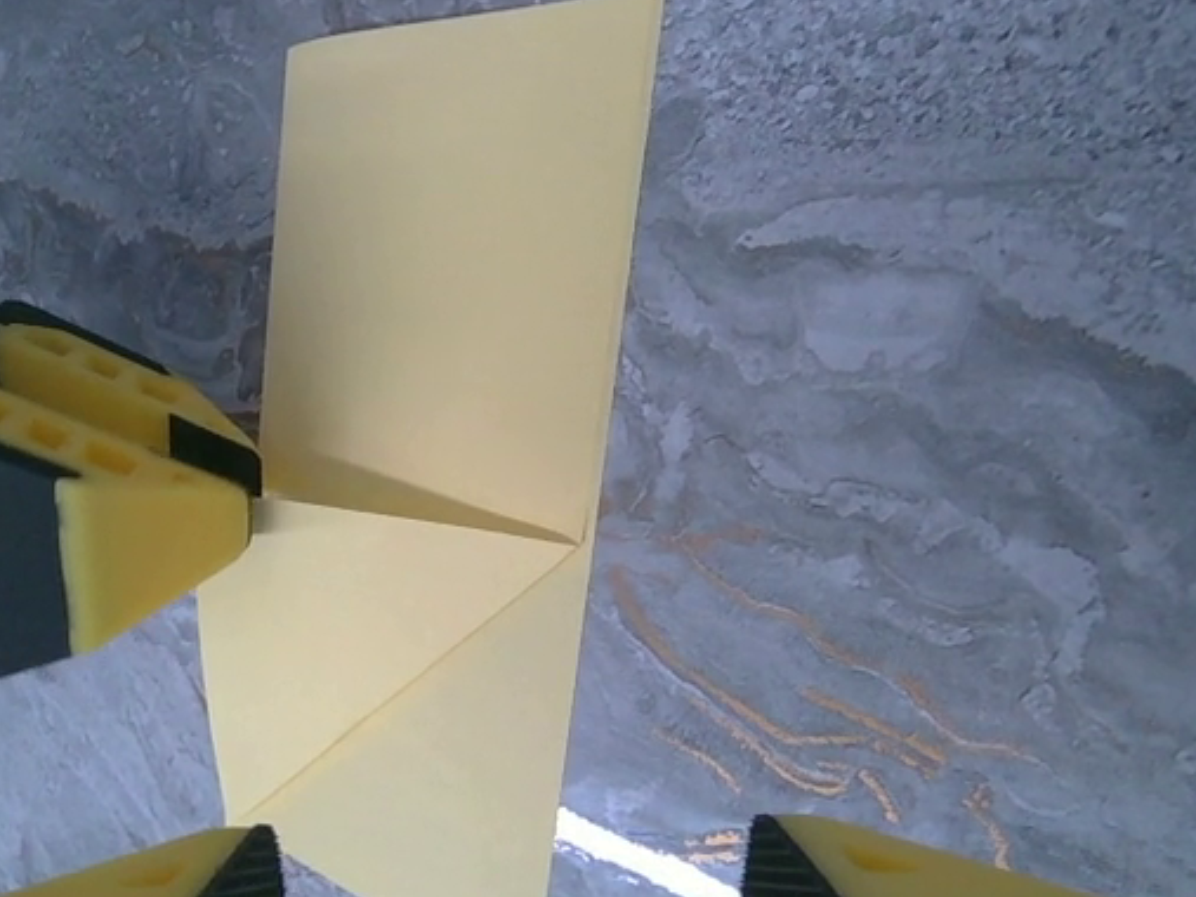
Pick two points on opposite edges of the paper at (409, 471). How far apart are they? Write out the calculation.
Physical size ≈ 19.1 cm
Edge pixels: (354, 894), (470, 16)
Size in the image = √((470 − 354)² + (894 − 16)²) = 886 px
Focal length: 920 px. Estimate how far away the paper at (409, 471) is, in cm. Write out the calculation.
Depth = focal length × physical size ÷ size in the image = 920 × 19.1 ÷ 886 = 19.8 cm
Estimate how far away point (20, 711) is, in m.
0.309
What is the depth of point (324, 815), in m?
0.216
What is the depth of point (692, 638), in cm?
15.8
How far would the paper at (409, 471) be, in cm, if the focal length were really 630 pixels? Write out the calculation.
Depth = focal length × physical size ÷ size in the image = 630 × 19.1 ÷ 886 = 13.6 cm
